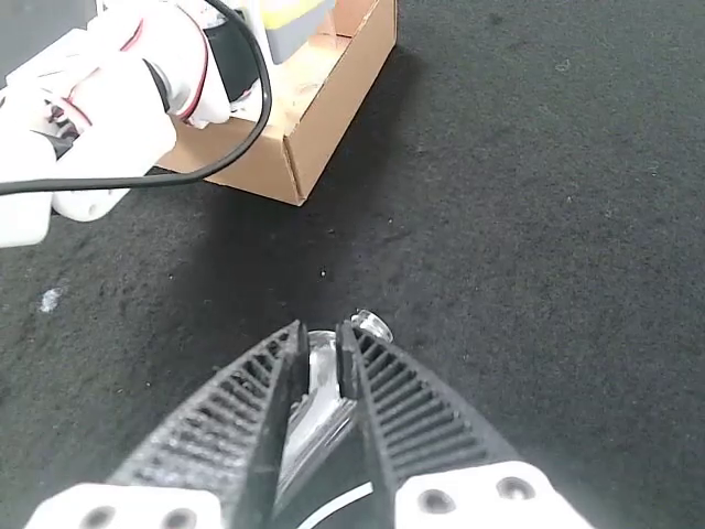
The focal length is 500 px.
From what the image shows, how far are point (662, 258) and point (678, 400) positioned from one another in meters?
0.065

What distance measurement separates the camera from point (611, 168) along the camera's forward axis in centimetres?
25.2

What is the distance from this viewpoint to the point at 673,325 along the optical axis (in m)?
0.207

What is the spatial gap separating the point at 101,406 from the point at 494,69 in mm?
272

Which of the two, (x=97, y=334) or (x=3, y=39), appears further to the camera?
(x=3, y=39)

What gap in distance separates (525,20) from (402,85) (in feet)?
0.314

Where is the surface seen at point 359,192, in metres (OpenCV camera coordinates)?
(-0.001, -0.038, 0.259)

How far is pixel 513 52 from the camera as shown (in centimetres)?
30.3

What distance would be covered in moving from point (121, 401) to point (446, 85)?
239mm

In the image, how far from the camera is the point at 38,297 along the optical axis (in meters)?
0.245

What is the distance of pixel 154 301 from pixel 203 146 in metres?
0.080

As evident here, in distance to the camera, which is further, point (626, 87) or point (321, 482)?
point (626, 87)

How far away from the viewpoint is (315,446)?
188 millimetres

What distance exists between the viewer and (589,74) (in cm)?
28.7

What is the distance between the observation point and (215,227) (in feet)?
0.842

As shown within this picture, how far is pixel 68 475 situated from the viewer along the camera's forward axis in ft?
0.653

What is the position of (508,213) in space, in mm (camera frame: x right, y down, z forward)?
(72, -25, 243)

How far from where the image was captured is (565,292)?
0.219 meters

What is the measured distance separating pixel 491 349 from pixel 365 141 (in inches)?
5.34

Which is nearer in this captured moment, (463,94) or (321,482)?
(321,482)

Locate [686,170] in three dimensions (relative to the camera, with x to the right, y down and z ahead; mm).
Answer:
(161, -47, 247)
